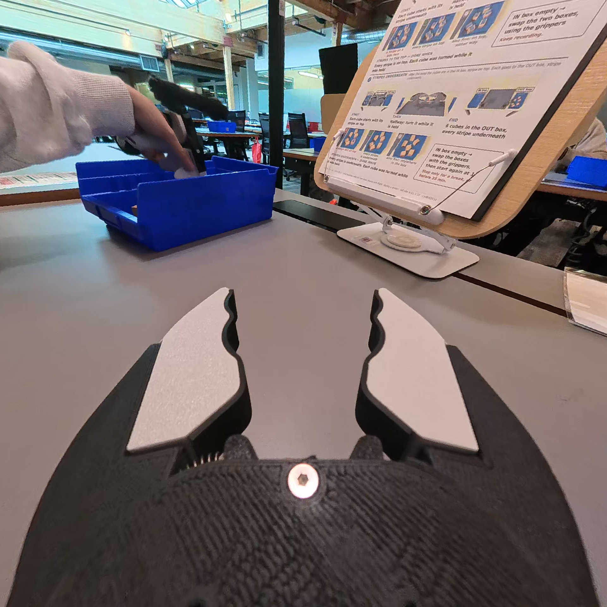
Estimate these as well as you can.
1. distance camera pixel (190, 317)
10.2 cm.
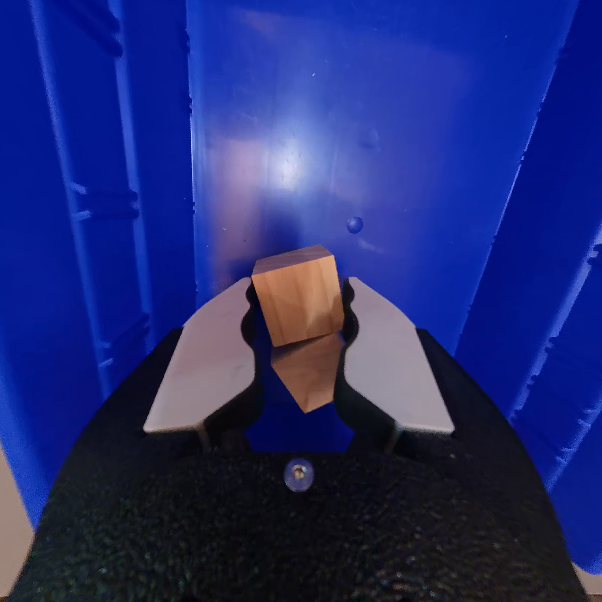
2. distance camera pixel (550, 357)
12.9 cm.
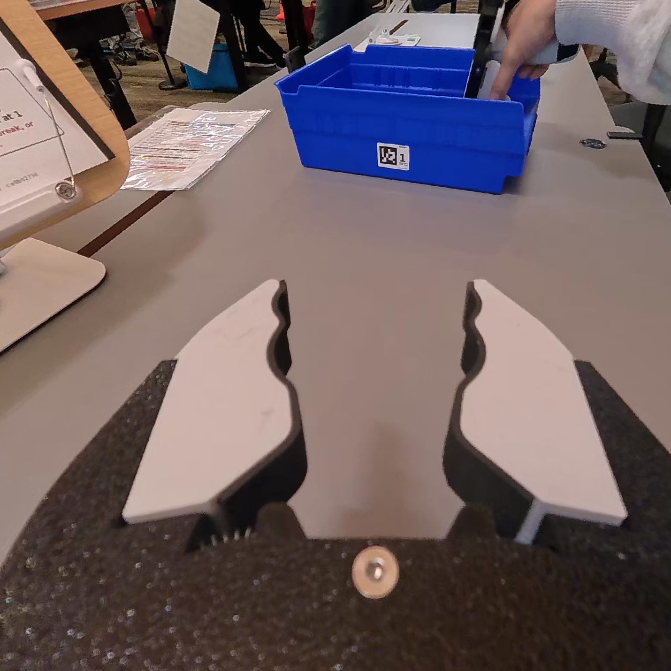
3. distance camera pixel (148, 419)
8.0 cm.
